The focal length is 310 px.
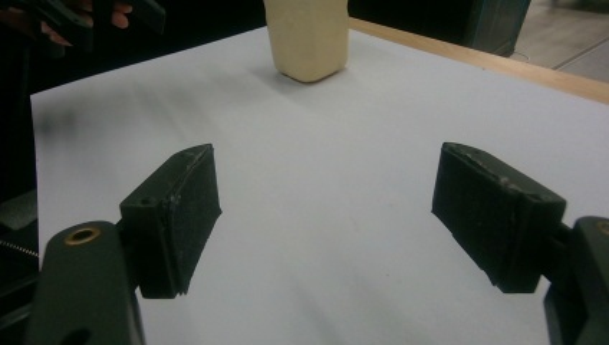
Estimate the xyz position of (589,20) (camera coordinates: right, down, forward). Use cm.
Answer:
(215.9, -114.4, 235.4)

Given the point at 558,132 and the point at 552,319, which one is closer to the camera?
the point at 552,319

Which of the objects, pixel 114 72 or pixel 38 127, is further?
pixel 114 72

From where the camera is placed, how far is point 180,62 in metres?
0.513

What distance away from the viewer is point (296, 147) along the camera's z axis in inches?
11.98

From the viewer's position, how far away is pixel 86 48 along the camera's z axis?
256 mm

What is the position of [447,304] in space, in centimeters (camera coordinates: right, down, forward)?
(8.0, 7.4, 17.4)

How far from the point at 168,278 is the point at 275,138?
9.95 inches

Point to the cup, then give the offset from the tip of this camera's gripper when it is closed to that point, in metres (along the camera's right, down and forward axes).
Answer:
(309,38), offset (-0.002, -0.163, 0.251)

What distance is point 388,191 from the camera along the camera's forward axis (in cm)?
24.7

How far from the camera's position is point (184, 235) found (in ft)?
0.257

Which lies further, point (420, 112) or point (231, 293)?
point (420, 112)

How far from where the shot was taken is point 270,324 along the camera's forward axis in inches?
6.91

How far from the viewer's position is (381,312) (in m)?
0.174

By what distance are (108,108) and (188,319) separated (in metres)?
0.342

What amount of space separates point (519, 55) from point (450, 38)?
3.103ft

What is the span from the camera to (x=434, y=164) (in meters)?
0.265

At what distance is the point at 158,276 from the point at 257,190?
0.622 feet
